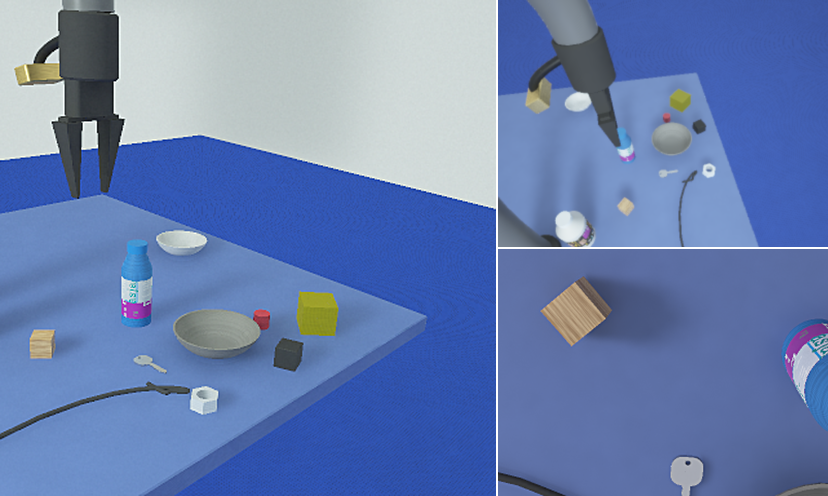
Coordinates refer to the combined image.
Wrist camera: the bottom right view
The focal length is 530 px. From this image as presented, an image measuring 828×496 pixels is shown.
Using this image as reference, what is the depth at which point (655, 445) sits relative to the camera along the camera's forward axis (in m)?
0.38

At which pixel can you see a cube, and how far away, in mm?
[576,311], 329 mm

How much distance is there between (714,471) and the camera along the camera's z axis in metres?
0.39

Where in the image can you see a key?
(686, 480)

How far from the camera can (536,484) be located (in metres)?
0.40

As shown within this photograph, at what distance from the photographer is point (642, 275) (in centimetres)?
34.9
